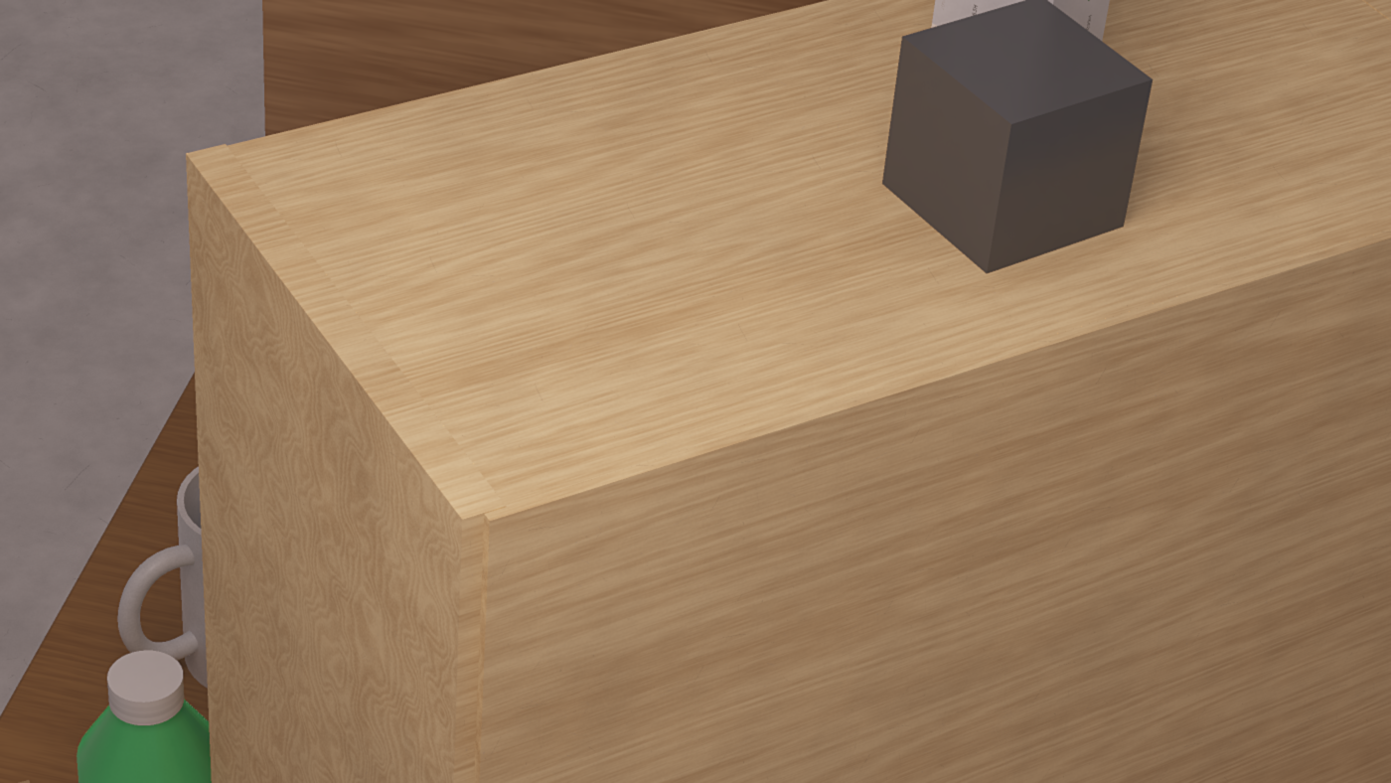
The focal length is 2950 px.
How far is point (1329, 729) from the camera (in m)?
1.189
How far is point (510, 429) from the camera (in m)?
0.897
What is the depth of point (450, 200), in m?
0.990
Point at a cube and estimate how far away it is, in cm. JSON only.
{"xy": [1014, 132], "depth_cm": 94.6}
